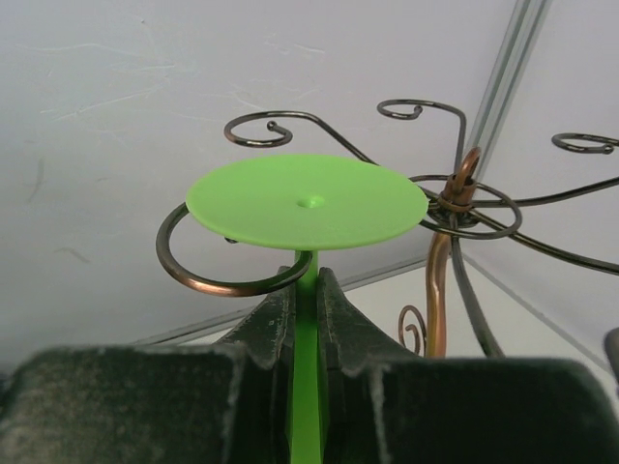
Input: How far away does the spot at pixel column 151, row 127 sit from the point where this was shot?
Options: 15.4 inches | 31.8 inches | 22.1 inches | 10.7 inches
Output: 15.4 inches
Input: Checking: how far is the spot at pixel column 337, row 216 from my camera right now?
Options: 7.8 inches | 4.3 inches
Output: 4.3 inches
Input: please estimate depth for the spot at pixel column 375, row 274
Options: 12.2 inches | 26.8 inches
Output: 26.8 inches
